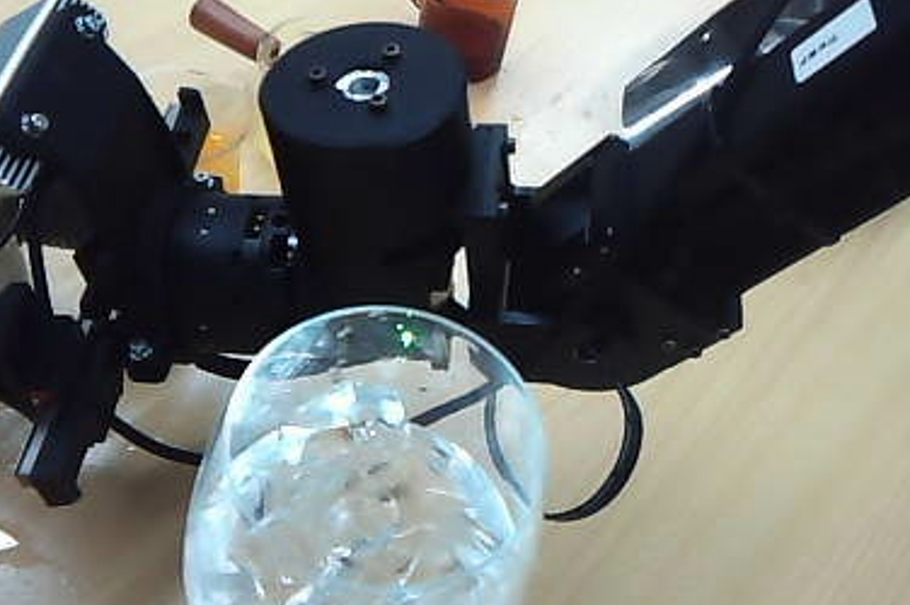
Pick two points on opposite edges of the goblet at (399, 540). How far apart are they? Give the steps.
Actual size ≈ 7.5 cm
Edge pixels: (184, 555), (536, 531)
Size in the image = √((536 − 184)² + (555 − 531)²) = 353 px
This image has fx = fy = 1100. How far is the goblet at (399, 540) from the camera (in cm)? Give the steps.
Distance from the camera = focal length × actual size ÷ size in the image = 1100 × 7.5 ÷ 353 = 23.4 cm
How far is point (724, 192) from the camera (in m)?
0.297
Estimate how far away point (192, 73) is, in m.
0.568
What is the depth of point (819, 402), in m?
0.492
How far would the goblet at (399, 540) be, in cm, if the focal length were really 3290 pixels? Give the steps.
Distance from the camera = focal length × actual size ÷ size in the image = 3290 × 7.5 ÷ 353 = 69.9 cm
